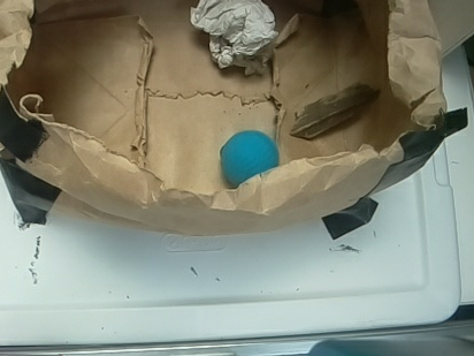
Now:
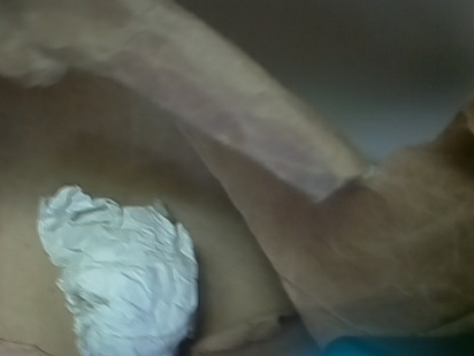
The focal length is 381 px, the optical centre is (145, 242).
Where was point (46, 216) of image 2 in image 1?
[196, 13]
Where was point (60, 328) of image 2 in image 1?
[206, 77]
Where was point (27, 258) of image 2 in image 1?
[177, 53]
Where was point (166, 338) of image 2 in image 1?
[270, 21]
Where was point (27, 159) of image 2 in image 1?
[158, 11]
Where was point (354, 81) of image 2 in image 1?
out of view
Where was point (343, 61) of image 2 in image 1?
out of view
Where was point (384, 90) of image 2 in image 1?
out of view
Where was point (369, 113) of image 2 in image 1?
out of view
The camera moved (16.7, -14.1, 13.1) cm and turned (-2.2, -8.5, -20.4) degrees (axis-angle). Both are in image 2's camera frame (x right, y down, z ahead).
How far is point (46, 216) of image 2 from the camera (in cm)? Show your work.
Same point in image 1: (196, 13)
Lens distortion: too large to triangulate
Depth ~ 12.4 cm
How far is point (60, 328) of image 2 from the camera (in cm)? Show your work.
Same point in image 1: (206, 77)
Lens distortion: small
With the camera's turn undone = (206, 77) rotated by (2.2, 8.5, 20.4) degrees = (327, 96)
Shift in x = 327 - 60 = 267 px
Pixels from centre = 327 - 145 = 182 px
Depth = (focal length * move right - pixels from centre * move ahead) / shift = (381 * 16.7 - 182 * 13.1) / 267 = (6362.7 - 2384.2) / 267 = 3978.5 / 267 = 14.9 cm
